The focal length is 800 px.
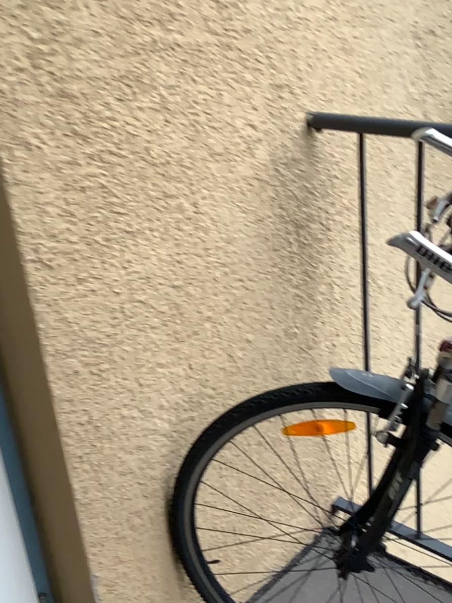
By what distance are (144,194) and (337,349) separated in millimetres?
697

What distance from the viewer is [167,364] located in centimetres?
148

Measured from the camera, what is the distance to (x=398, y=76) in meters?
1.80

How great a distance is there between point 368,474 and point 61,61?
4.36ft

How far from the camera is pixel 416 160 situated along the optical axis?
1.77 metres

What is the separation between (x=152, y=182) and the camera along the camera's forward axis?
136cm

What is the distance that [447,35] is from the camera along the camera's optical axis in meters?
1.91

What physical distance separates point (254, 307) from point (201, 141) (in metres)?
0.37

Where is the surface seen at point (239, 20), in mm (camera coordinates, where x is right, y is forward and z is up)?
(24, 1424, 499)

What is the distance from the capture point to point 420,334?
1957mm

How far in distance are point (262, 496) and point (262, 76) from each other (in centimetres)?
90

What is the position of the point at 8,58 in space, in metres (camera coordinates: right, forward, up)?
(-0.30, 1.12, 0.34)

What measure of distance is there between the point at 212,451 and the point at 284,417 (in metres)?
0.28

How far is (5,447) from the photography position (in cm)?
146

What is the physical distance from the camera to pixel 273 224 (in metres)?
1.61

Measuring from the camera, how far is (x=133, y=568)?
1.53 meters

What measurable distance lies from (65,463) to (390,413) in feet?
1.85

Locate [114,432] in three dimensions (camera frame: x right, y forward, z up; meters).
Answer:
(-0.19, 1.41, -0.23)
